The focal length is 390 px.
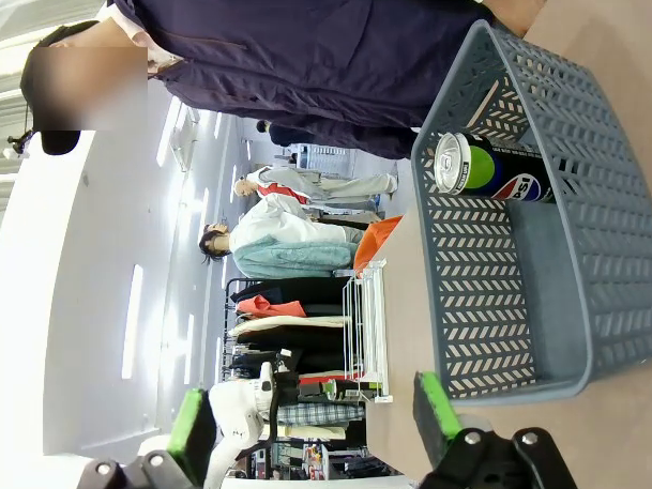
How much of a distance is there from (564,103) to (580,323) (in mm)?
207

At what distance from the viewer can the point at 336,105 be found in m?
0.614

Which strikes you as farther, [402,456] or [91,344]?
[91,344]

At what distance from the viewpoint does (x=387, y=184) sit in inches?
116.61

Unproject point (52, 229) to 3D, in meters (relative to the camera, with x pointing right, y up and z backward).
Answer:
(-1.637, 0.101, -1.924)

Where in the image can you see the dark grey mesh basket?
(482, 312)

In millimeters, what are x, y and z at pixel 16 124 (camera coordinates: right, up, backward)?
(-2595, 1033, -2402)

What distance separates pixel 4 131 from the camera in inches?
91.70

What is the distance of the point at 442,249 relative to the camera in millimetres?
416

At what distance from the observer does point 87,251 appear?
2261 millimetres

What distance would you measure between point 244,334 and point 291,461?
2.030m

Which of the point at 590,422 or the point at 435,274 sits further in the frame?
the point at 435,274

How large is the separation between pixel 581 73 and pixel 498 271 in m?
0.239

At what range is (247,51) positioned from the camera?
0.536 metres

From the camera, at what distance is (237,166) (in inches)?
201.64

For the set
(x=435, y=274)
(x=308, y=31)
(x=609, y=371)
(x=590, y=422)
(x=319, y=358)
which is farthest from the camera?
(x=319, y=358)

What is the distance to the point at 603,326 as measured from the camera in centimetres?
19.0

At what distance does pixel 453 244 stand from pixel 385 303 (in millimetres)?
662
